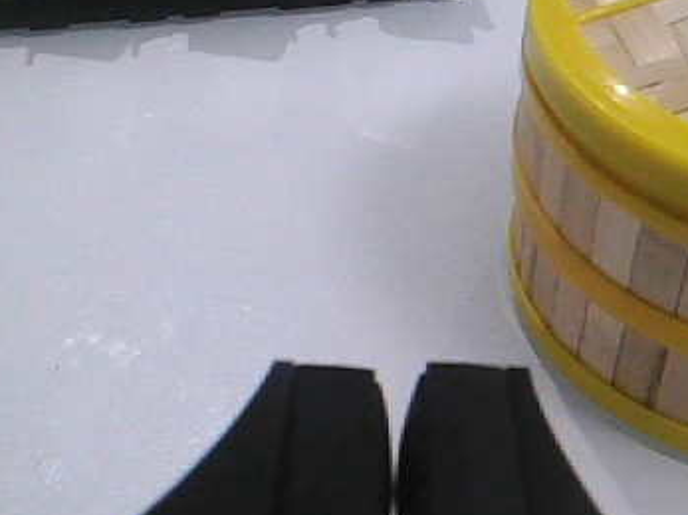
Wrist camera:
The actual distance between the spot at (x=338, y=175) and the spot at (x=623, y=343) is close to 20.0 centimeters.
The distance from the spot at (x=496, y=508) to the spot at (x=651, y=151) is 22.9 centimeters.
From the lens, the spot at (x=125, y=309) is about 45.2 centimeters away.
The picture puts the spot at (x=651, y=151) at a depth of 29.6 centimeters.
